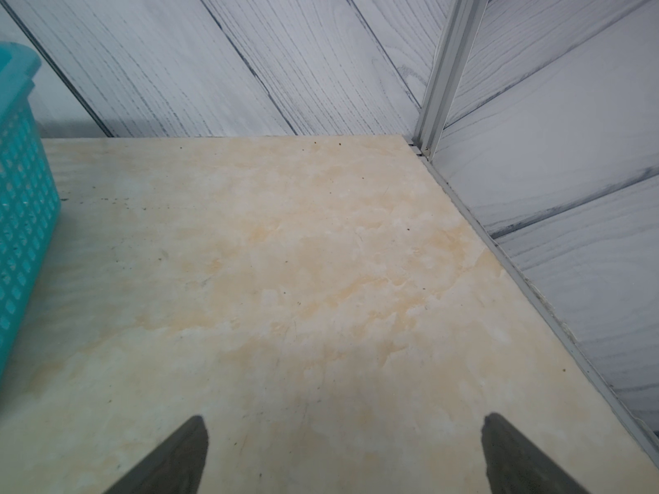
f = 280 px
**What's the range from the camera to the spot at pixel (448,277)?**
23.6 centimetres

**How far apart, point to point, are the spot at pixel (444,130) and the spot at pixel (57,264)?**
43.7 centimetres

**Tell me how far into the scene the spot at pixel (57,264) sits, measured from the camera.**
21.7 centimetres

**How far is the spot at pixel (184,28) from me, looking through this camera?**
31.0 centimetres

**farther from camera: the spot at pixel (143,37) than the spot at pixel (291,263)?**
Yep

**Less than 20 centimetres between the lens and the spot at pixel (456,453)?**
Yep

